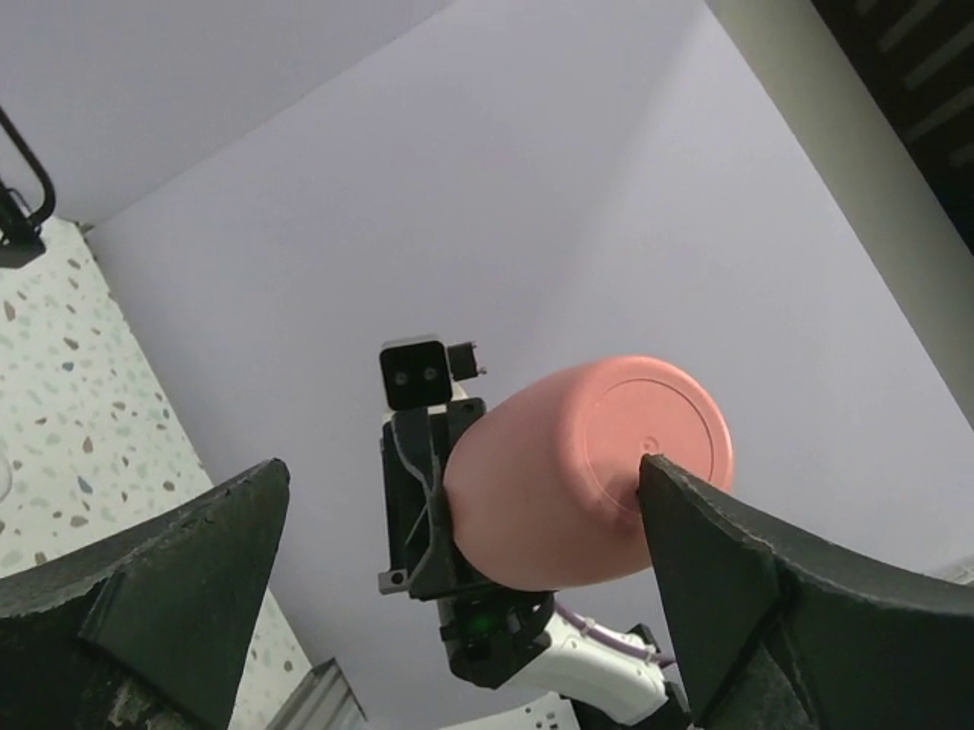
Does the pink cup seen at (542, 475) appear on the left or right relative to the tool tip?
right
